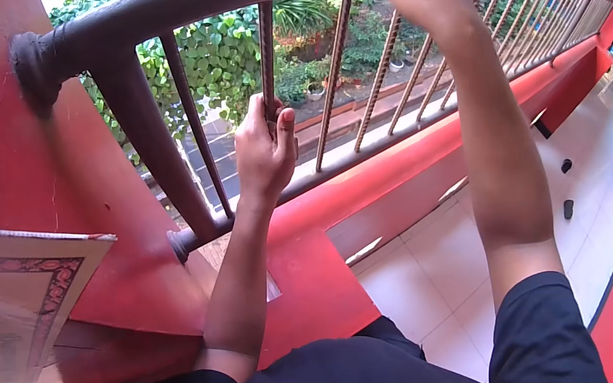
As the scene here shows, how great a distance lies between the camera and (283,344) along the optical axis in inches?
21.02

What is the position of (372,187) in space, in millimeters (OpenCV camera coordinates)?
(155, -8, 718)

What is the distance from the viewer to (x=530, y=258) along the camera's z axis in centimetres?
22.6

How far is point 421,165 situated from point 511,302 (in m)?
0.592

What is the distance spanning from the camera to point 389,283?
1.772 metres

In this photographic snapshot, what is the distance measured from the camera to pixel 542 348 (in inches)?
6.58

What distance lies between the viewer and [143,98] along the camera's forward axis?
24.7 centimetres

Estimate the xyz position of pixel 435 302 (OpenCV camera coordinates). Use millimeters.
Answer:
(791, 686, 1687)

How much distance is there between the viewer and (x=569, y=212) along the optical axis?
1.981 m

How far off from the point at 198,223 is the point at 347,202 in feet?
1.108

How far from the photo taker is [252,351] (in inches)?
15.47

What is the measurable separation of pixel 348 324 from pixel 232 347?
263 mm

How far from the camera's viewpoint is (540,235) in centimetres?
23.3

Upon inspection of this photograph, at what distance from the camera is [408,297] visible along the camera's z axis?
171.3 centimetres

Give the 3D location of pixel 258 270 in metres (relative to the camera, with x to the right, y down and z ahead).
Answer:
(-0.063, 0.104, 0.394)
